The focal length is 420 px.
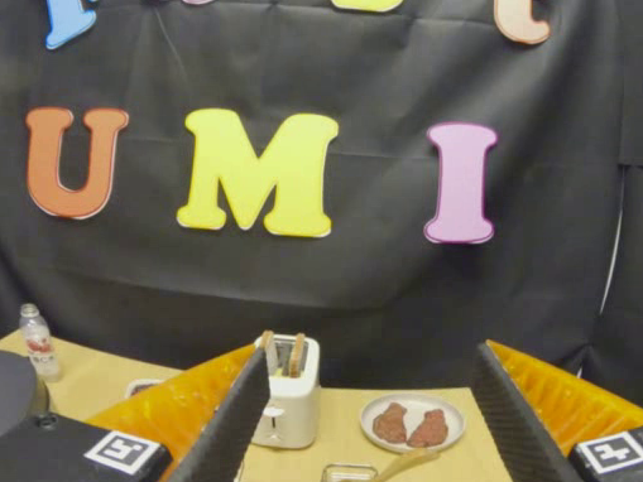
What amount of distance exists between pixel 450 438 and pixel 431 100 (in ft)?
2.72

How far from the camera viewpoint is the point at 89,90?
85.4cm

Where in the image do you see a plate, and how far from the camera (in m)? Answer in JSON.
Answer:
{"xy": [413, 417], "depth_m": 0.722}

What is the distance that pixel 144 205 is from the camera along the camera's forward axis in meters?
0.92

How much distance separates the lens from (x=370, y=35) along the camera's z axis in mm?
858

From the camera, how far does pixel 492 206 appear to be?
899mm

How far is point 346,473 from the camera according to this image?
1.556 feet

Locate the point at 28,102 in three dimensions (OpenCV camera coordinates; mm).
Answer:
(-806, -378, 824)

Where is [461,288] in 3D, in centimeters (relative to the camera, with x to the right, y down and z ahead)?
(33.3, 13.6, 93.4)

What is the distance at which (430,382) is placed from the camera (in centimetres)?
98.0

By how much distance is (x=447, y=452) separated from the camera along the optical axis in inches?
24.14

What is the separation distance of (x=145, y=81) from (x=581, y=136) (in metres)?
1.11

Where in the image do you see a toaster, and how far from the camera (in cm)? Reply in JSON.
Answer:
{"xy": [291, 401], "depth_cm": 59.9}

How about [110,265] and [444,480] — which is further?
[110,265]

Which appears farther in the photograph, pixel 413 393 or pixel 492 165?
pixel 492 165

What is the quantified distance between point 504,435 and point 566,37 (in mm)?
1129

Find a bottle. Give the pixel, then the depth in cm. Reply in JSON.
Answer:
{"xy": [36, 341], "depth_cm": 66.6}

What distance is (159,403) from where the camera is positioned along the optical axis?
0.346 feet

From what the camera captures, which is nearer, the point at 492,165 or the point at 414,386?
the point at 492,165

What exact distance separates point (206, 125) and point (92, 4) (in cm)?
56.4
